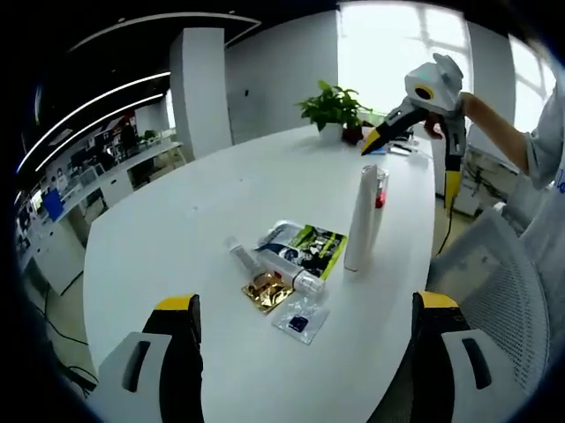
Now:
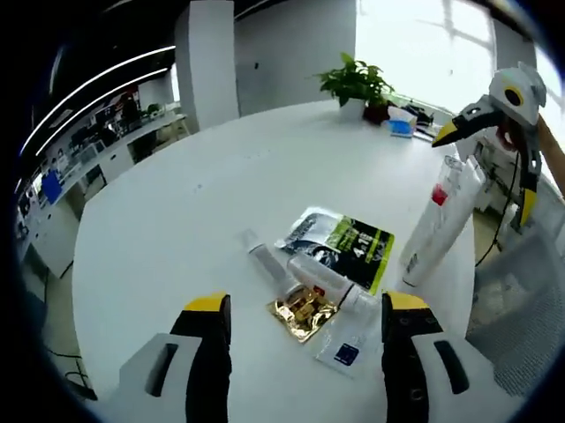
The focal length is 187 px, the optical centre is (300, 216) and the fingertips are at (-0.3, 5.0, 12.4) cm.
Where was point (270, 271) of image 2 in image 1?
[243, 262]
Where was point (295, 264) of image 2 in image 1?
[261, 257]
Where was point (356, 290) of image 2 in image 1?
[304, 273]
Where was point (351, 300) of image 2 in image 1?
[300, 281]
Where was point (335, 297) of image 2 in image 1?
[289, 279]
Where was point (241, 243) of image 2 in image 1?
[225, 247]
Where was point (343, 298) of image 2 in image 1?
[294, 279]
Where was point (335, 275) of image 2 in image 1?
[290, 264]
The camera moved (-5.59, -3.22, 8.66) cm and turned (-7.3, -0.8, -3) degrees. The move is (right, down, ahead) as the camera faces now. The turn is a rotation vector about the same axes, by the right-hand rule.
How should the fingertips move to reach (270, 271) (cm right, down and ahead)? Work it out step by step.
Match in image 1: (243, 262)
Lens distortion: small
Without the rotation = (243, 262) rotated by (7.3, 0.8, 3) degrees = (245, 234)
Disparity in y = 234 - 271 = -37 px
Pixels from centre = 234 - 216 = 18 px
Depth = (focal length * move down - pixels from centre * move ahead) / disparity = (187 * (-3.22) - 18 * 8.66) / (-37) = (-602.14 - 155.88) / (-37) = -758.02 / (-37) = 20.5 cm
Right of the camera ≈ -3.4 cm
Down from the camera ≈ 6.2 cm
Offset = (right, down, depth) - fingertips = (-3.4, 6.2, 20.5) - (-0.3, 5.0, 12.4) = (-3.1, 1.2, 8.1) cm
Would closing now pinch that exact spot? no
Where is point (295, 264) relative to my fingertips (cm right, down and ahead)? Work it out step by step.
Match in image 1: (261, 257)
Lens distortion: small
Without the rotation = (261, 257) rotated by (7.3, 0.8, 3) degrees = (263, 231)
Disparity in y = 231 - 264 = -33 px
Pixels from centre = 231 - 216 = 15 px
Depth = (focal length * move down - pixels from centre * move ahead) / disparity = (187 * (-3.22) - 15 * 8.66) / (-33) = (-602.14 - 129.9) / (-33) = -732.04 / (-33) = 22.2 cm
Right of the camera = (x - centre x) * depth / focal length = (295 - 300) * 22.2 / 187 = -0.6 cm
Down from the camera = (y - centre y) * depth / focal length = (264 - 216) * 22.2 / 187 = 5.7 cm
Offset = (right, down, depth) - fingertips = (-0.6, 5.7, 22.2) - (-0.3, 5.0, 12.4) = (-0.3, 0.7, 9.8) cm
Would closing now pinch that exact spot? no
